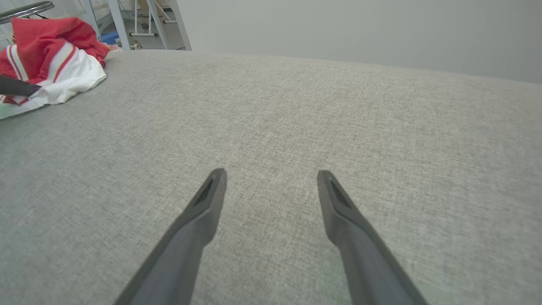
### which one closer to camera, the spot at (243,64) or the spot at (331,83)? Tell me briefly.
Looks like the spot at (331,83).

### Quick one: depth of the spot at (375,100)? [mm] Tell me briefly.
Roughly 189 mm from the viewpoint.

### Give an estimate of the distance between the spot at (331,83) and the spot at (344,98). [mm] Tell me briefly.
About 34 mm.

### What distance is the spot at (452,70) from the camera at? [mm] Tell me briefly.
421 mm.

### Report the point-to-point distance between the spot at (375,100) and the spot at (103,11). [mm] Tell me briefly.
Looks like 3359 mm.

